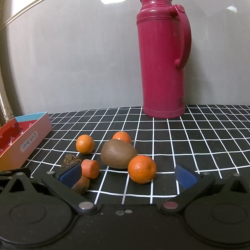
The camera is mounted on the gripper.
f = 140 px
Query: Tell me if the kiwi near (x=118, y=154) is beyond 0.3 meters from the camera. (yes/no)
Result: no
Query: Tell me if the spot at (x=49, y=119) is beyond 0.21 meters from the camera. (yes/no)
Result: yes
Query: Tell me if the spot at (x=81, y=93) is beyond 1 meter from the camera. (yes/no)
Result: no
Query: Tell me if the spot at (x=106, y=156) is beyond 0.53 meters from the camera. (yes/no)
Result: no
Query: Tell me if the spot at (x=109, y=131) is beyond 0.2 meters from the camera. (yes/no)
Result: yes
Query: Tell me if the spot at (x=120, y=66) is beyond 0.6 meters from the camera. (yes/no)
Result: no
